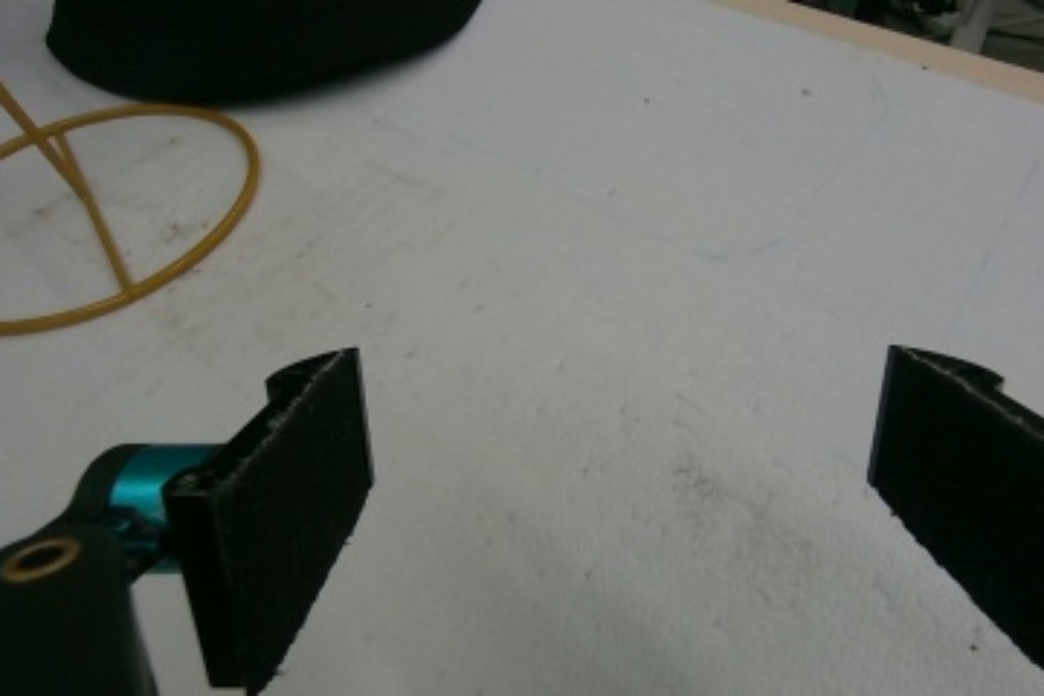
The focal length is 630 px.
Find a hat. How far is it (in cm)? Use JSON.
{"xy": [155, 50], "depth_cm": 34.2}
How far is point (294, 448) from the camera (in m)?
0.077
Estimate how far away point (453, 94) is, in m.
0.344
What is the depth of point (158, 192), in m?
0.304
